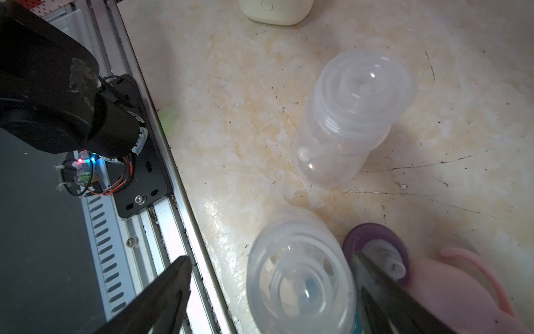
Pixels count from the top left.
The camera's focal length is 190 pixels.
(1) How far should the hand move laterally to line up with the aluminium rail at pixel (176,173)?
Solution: 5.0 inches to the left to line up with the aluminium rail at pixel (176,173).
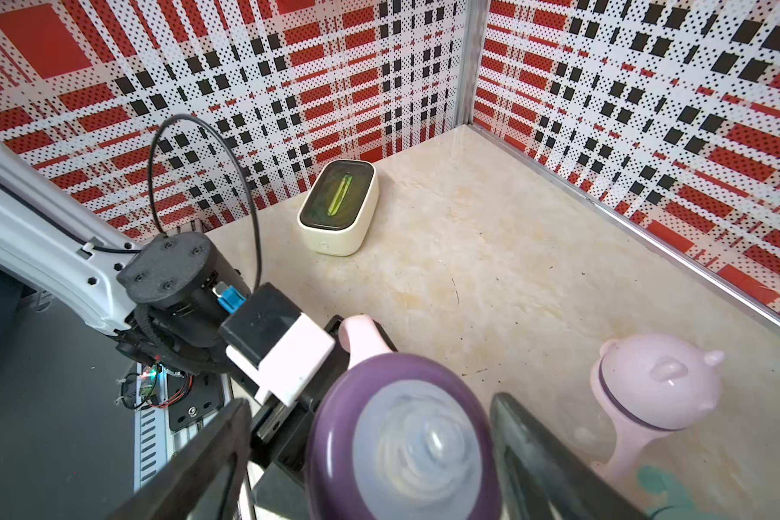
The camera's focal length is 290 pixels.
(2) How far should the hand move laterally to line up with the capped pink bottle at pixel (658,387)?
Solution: 8.9 inches to the right to line up with the capped pink bottle at pixel (658,387).
